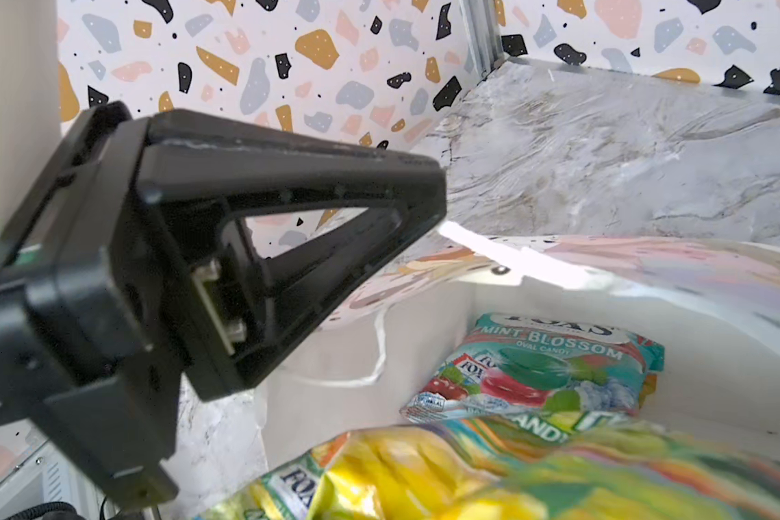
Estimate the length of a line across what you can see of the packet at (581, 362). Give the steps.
Real span: about 15.7 cm
Edge pixels: (440, 368), (663, 359)
Apparent span = sqrt((663 - 440)^2 + (368 - 359)^2) = 223 px
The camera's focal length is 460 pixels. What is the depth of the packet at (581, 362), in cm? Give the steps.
Distance = focal length * real span / apparent span = 460 * 15.7 / 223 = 32.4 cm
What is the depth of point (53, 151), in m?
0.118
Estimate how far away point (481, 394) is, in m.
0.312
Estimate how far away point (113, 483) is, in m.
0.103
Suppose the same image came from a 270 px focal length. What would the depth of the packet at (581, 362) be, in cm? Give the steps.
Distance = focal length * real span / apparent span = 270 * 15.7 / 223 = 19.0 cm
